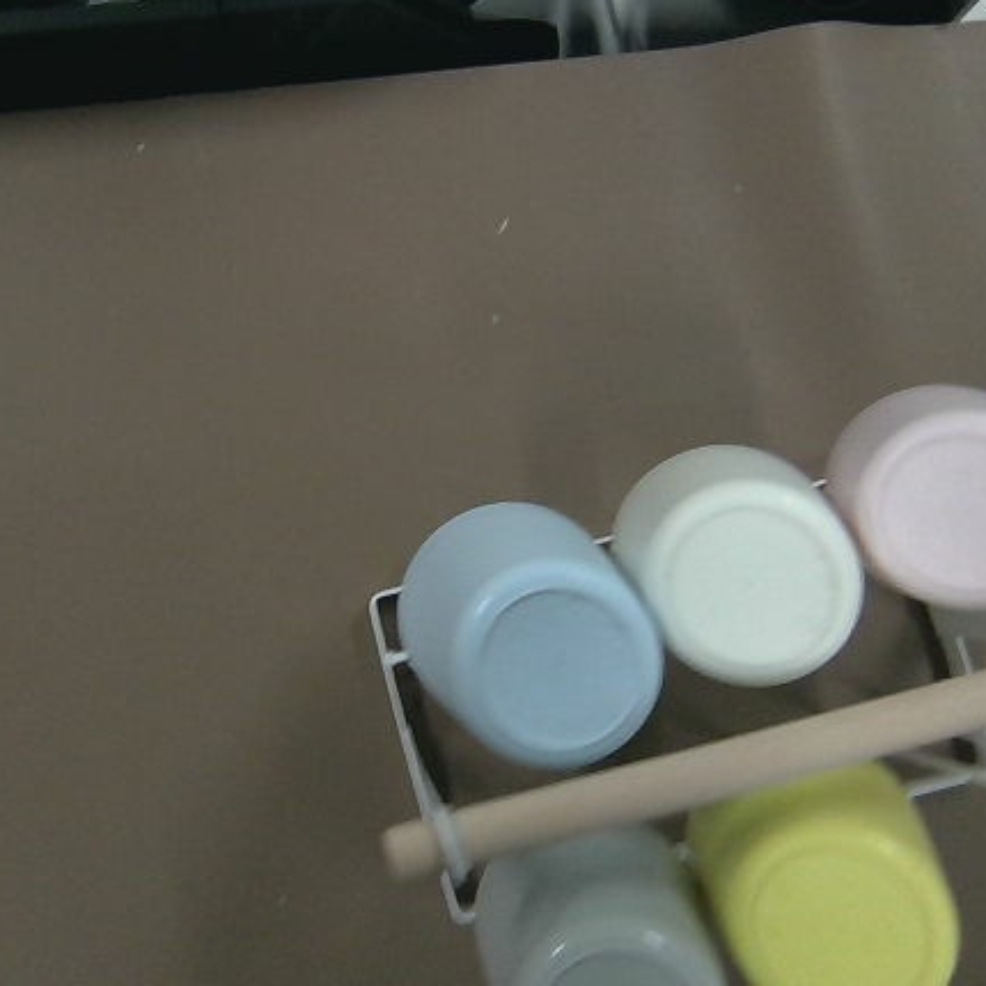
1. Any idea how wide the pale mint-cream cup is? Answer in a sentence.
Edge to edge, the pale mint-cream cup spans 2.3 inches.
2. If I'm looking through this camera, how far away is the pale mint-cream cup? Answer in a sentence.
In this image, the depth of the pale mint-cream cup is roughly 11.4 inches.
